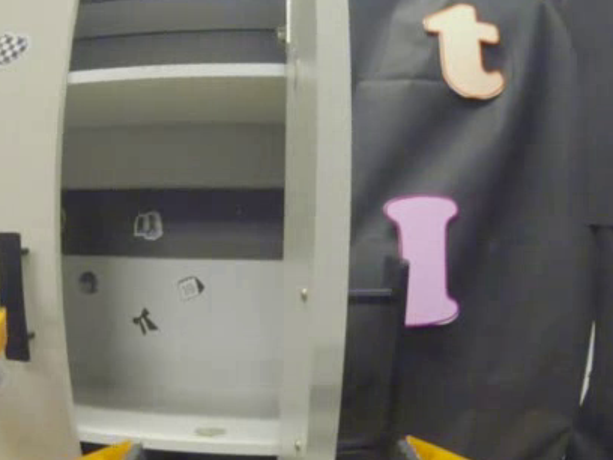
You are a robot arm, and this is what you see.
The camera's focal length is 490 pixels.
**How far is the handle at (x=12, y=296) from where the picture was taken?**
I'd estimate 0.398 m.

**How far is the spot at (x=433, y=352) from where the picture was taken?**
I'd estimate 1.037 m.

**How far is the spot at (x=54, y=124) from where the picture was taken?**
I'd estimate 0.425 m.

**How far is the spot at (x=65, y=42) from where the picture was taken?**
I'd estimate 0.425 m.

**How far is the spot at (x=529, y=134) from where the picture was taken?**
I'd estimate 1.052 m.

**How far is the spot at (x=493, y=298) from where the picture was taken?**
I'd estimate 1.042 m.

